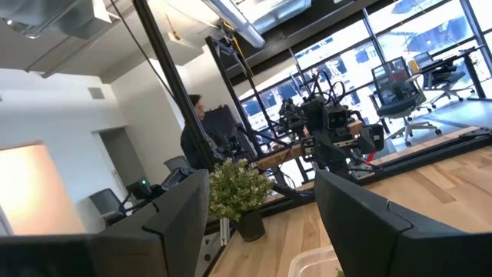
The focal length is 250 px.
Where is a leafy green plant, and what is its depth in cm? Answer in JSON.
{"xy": [241, 187], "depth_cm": 62.7}
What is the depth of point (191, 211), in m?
0.077
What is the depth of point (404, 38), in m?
3.966
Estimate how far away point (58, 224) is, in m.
2.778
